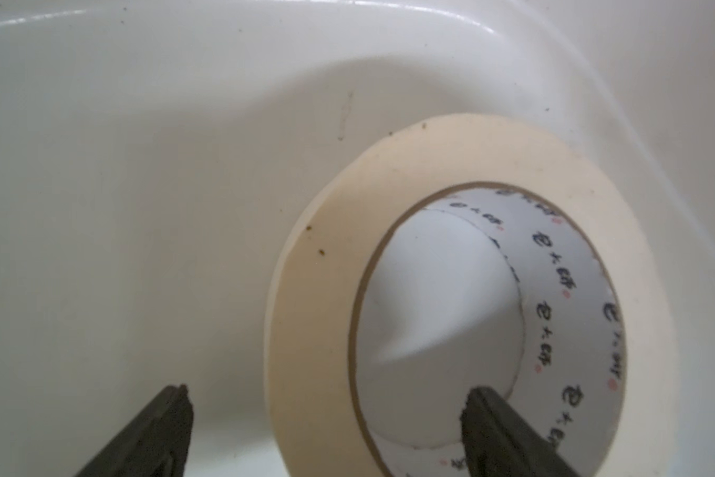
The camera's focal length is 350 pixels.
If you want to line up with the white plastic tub near (110, 76), is it a left or a right move? Left.
Is the gripper going to be short of the white plastic tub near (110, 76) even after moving 3 cm in the direction it points? Yes.
How much should the hand move in the plane at right angles to the fingers to point right at the cream masking-tape roll near (467, 264)? Right 5.1 cm, then up 1.2 cm.
How far must I push the gripper forward so the fingertips line up with the cream masking-tape roll near (467, 264)? ~4.4 cm.
vertical distance from gripper axis to the white plastic tub near (110, 76) (end-effector frame)? Up 7.2 cm.
